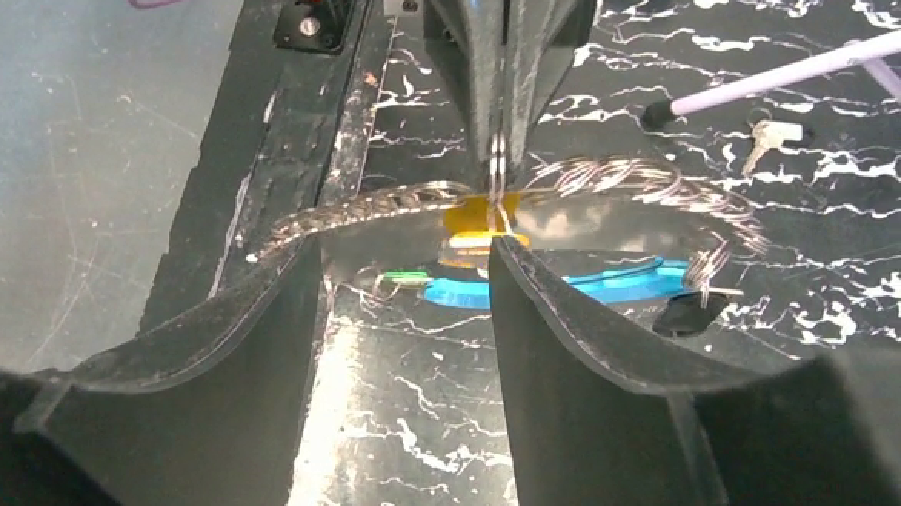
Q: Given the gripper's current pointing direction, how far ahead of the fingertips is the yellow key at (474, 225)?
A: Looks like 1.6 centimetres.
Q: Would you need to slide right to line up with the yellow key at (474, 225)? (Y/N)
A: Y
